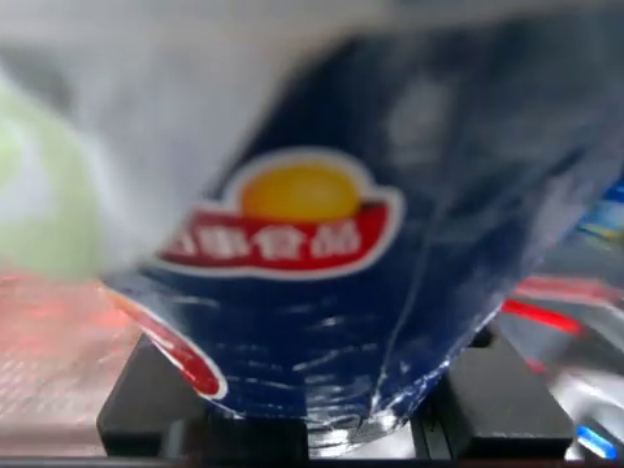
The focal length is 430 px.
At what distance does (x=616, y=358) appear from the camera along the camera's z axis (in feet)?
1.365

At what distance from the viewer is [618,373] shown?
408 millimetres

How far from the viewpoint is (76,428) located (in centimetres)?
30.9

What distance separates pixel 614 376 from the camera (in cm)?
40.6

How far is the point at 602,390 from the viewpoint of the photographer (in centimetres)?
39.7
